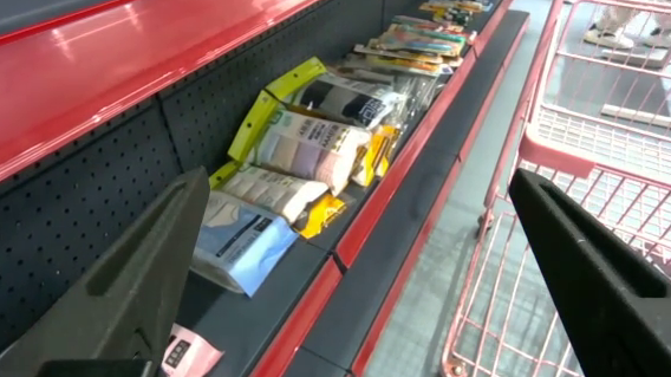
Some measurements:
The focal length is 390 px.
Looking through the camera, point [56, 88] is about 15.5 centimeters away.
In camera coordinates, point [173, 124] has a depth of 64.9 centimeters.
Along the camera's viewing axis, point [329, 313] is 93.9 centimeters out.
